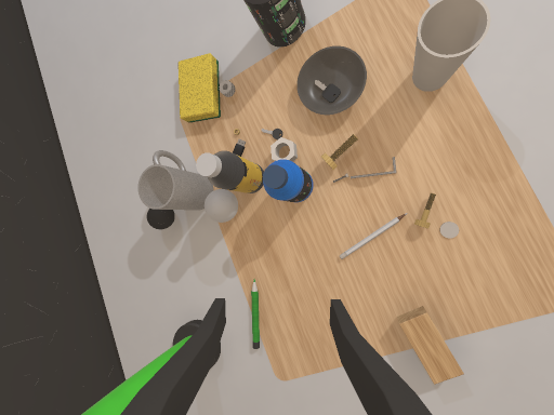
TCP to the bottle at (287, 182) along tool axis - 23 cm.
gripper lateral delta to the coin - Right 24 cm.
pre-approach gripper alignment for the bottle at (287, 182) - Right 1 cm, up 4 cm.
